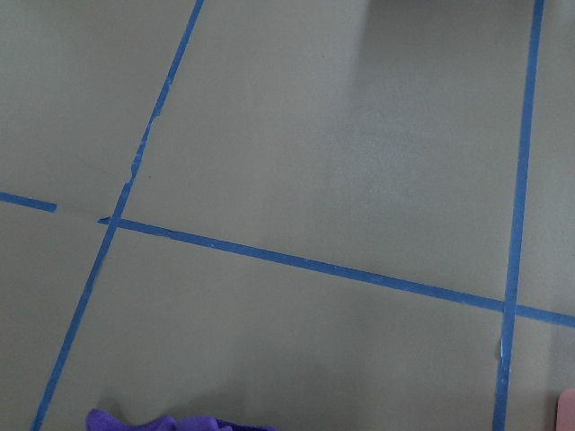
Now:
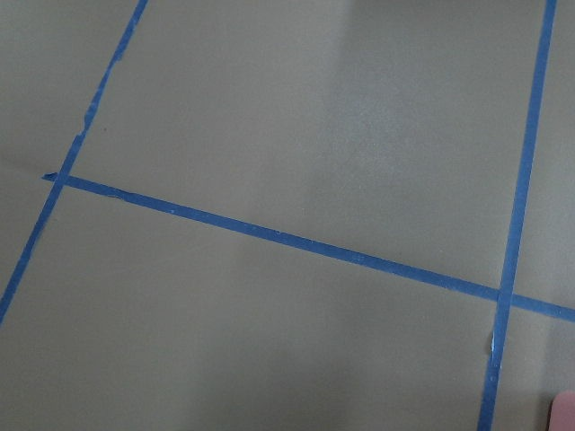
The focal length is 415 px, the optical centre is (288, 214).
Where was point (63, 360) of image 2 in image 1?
[125, 380]
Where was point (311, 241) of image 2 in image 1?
[335, 266]
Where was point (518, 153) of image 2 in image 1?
[514, 179]
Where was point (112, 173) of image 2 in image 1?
[158, 215]
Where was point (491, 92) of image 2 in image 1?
[486, 126]
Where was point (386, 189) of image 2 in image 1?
[398, 217]
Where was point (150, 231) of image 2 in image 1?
[194, 263]
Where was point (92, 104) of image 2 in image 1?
[137, 155]
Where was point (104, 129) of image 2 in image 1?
[149, 177]
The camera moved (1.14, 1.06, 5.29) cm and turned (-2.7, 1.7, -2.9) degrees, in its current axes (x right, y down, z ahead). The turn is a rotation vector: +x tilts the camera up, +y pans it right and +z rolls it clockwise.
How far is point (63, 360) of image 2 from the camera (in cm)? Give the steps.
In image 1: (125, 380)
Lens distortion: small
With the camera's turn undone = (125, 380) rotated by (2.7, -1.7, 2.9) degrees = (106, 351)
Disparity in x = 106 − 63 = 43 px
Pixels from centre = 106 − 288 = -182 px
Depth = (focal length × move right − pixels from centre × move ahead) / disparity = (415 × 1.14 − (-182) × 5.29) / 43 = (473.1 − (-962.78)) / 43 = 1435.88 / 43 = 33.4 cm
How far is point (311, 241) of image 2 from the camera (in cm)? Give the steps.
In image 1: (335, 266)
Lens distortion: small
With the camera's turn undone = (335, 266) rotated by (2.7, -1.7, 2.9) degrees = (320, 248)
Disparity in x = 320 − 311 = 9 px, too small to triangulate
Depth ≈ 35.4 cm
